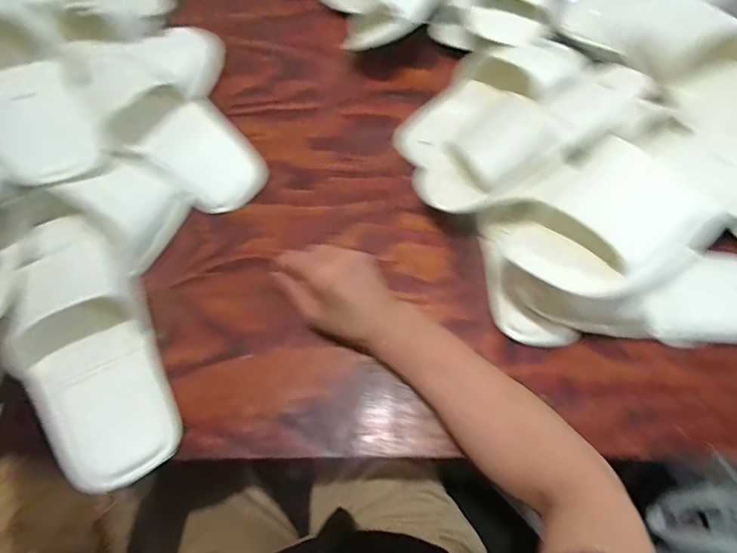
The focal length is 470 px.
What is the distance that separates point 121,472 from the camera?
40.3 cm

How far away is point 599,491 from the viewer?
1.033ft

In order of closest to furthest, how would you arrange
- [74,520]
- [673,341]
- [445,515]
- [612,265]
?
[612,265]
[673,341]
[74,520]
[445,515]

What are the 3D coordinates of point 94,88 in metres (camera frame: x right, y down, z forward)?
(-0.286, -0.197, 0.521)

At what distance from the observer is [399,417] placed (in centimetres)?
41.6

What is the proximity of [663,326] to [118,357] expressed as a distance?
492 mm

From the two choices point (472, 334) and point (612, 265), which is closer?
point (612, 265)

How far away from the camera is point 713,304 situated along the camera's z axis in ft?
1.30

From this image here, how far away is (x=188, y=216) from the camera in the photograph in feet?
1.70

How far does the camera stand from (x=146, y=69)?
55.1cm

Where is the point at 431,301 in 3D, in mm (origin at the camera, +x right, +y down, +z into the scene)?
(62, 24, 452)

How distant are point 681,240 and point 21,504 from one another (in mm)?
629

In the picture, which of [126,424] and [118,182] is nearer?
[126,424]

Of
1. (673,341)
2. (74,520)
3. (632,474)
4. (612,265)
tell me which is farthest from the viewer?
(632,474)

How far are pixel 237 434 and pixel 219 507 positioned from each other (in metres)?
0.23

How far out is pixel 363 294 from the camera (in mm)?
405

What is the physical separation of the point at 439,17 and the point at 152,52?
34.0 cm

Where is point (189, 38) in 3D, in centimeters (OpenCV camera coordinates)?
(-21.7, -29.0, 59.5)

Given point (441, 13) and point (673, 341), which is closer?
point (673, 341)

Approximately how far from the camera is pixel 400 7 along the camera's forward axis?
1.871 feet

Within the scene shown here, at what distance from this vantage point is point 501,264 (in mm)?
433

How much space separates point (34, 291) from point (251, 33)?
42.7cm

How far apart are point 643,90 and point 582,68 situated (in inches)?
3.43
